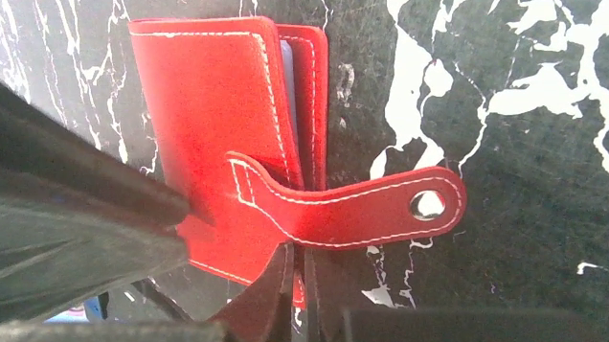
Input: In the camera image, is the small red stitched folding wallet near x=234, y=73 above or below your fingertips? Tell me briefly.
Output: The small red stitched folding wallet near x=234, y=73 appears above the fingertips in the camera image.
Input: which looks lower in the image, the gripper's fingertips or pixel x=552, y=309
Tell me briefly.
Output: In the image, pixel x=552, y=309 appears lower than the gripper's fingertips.
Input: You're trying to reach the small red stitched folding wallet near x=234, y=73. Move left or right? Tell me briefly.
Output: Should be left.
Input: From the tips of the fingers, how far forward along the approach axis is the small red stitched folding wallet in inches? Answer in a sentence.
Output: That'd be 1.1 inches.
